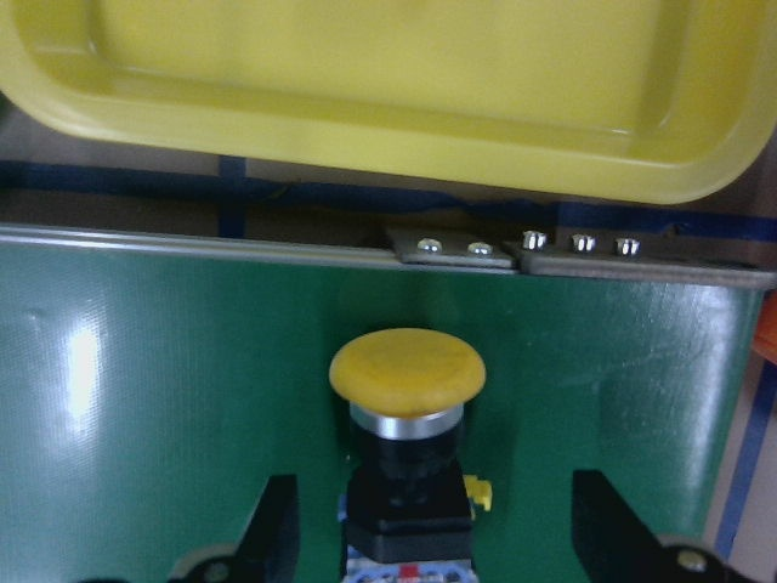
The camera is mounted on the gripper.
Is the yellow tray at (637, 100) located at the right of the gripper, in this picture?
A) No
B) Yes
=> B)
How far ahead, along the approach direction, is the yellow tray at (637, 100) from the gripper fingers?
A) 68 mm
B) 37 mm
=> A)
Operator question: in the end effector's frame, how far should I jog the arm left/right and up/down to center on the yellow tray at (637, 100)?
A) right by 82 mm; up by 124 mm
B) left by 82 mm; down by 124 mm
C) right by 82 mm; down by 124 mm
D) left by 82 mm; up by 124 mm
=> A)
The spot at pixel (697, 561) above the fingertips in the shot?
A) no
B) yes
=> A)
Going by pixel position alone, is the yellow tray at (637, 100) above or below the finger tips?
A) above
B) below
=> A)
